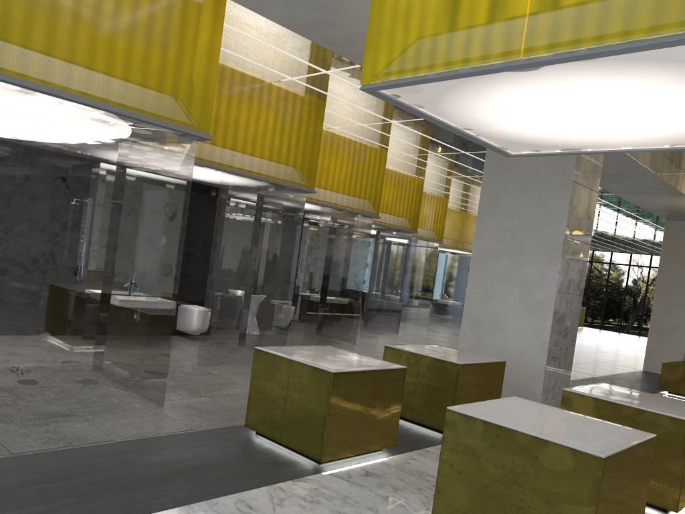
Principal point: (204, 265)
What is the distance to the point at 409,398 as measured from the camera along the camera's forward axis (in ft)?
29.3

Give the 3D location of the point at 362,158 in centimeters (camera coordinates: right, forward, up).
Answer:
(456, 1630, 307)

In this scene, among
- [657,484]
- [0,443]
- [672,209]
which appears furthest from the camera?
[672,209]

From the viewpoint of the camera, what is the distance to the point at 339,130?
50.2 feet

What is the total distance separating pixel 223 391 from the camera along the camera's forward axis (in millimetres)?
9556

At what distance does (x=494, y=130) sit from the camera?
6.70 meters

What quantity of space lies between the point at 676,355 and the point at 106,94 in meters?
22.1

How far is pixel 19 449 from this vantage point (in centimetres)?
599

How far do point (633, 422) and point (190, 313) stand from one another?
30.2 ft

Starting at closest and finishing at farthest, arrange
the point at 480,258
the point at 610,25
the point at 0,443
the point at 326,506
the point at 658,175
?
1. the point at 610,25
2. the point at 326,506
3. the point at 0,443
4. the point at 480,258
5. the point at 658,175

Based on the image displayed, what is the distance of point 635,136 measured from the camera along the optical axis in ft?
20.3

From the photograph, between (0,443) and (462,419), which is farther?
(0,443)

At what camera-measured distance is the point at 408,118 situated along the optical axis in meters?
13.2

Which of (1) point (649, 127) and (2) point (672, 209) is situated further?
(2) point (672, 209)

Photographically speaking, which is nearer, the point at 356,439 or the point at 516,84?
the point at 516,84

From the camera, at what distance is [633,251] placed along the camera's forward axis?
40.0 m

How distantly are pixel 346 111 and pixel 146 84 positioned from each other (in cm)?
733

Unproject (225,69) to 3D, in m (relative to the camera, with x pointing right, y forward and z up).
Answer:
(0.43, 10.83, 3.71)

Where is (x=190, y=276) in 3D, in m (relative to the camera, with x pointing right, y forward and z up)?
(-0.33, 14.74, -0.28)

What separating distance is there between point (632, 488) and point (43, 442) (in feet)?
18.6

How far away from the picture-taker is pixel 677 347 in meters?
19.6

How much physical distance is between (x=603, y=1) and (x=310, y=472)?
16.8 ft

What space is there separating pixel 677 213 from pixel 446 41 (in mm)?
18482
